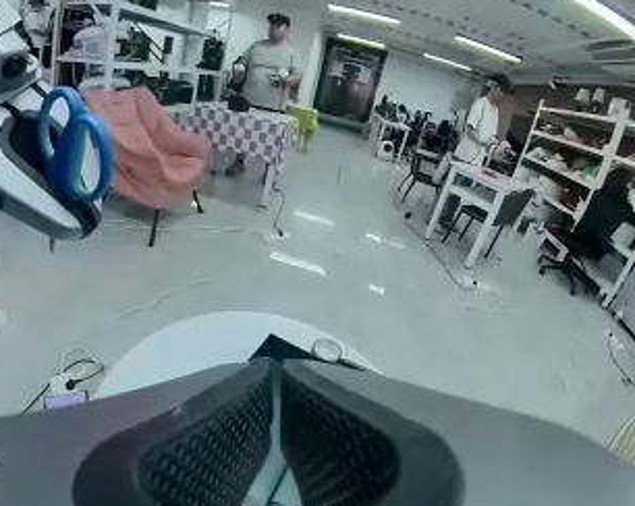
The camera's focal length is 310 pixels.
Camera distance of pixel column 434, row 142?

About 5.56 meters from the camera.

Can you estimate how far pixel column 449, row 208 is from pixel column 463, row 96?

Estimated: 3.47 meters.

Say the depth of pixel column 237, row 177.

Roughly 3.44 meters.

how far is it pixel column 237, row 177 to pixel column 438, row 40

Somewhere around 4.76 meters.

